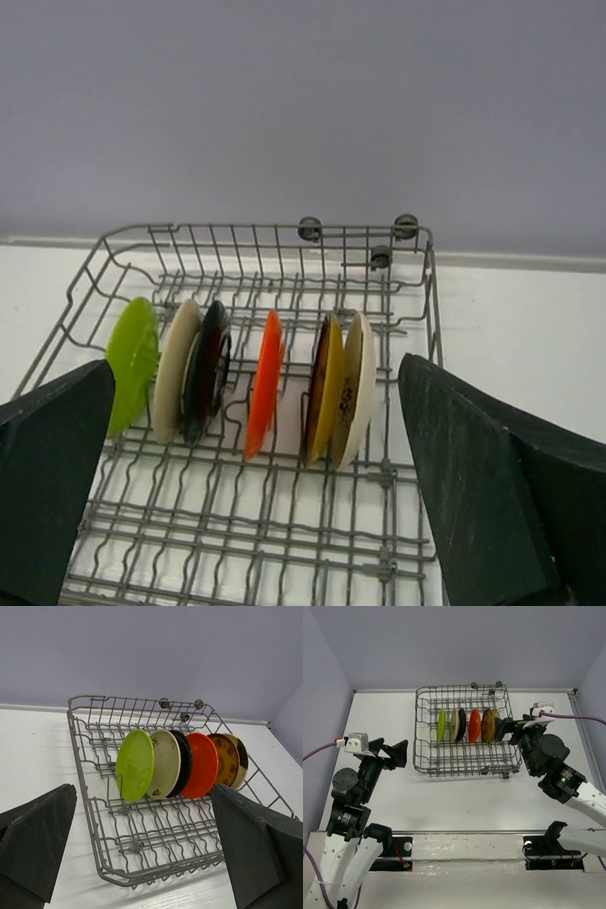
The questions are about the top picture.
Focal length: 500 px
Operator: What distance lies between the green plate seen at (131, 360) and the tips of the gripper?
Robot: It measures 14.6 inches.
